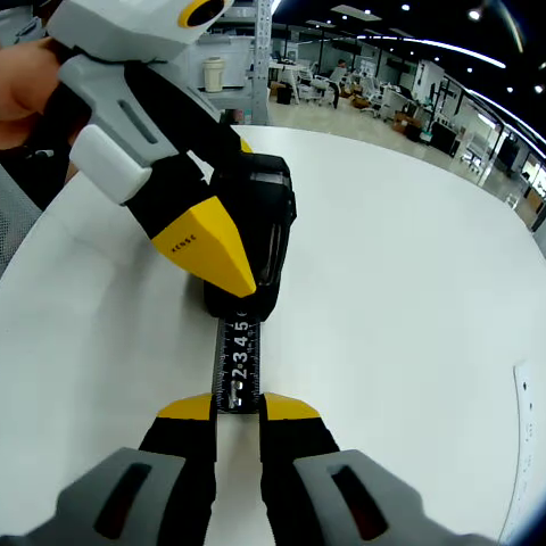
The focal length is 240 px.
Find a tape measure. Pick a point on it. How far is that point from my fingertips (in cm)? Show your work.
Where the fingertips would meet: at (249, 390), depth ≈ 12.5 cm
Tape measure: at (236, 378), depth ≈ 11.7 cm
Forward = object depth − fingertip depth = 11.7 − 12.5 = -0.8 cm
Right of the fingertips ≈ -0.7 cm
Down from the fingertips ≈ -1.2 cm
Straight-line distance = √(forward² + right² + down²) = √((-0.8)² + (-0.7)² + (-1.2)²) = 1.6 cm
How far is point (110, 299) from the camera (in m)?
0.16
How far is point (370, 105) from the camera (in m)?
3.43
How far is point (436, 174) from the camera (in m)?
0.34
